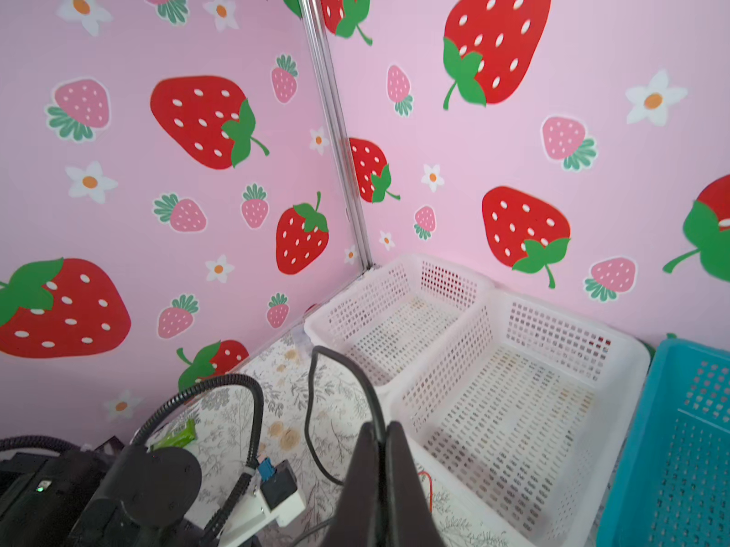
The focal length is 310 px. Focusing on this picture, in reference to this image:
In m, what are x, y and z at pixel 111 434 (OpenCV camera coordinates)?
(-0.513, 0.306, 0.662)

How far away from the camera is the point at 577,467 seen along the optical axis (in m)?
0.406

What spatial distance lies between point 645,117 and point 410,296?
555mm

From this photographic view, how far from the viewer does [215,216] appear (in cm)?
68.5

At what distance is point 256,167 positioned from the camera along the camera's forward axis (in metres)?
0.715

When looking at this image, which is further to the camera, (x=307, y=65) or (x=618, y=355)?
(x=307, y=65)

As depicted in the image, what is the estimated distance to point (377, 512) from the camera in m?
0.069

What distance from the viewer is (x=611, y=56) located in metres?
0.393

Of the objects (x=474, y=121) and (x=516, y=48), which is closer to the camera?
(x=516, y=48)

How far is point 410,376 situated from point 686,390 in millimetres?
417

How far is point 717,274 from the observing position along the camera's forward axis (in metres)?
0.414

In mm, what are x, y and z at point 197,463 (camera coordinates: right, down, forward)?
(-152, 162, 293)

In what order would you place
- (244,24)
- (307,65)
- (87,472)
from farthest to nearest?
(307,65)
(244,24)
(87,472)

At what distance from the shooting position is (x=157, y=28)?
0.542m

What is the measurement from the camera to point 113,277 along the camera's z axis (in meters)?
0.594

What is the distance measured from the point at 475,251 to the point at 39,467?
71.8 cm

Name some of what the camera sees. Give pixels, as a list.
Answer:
- black cable [306, 416]

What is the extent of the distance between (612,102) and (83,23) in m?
0.798
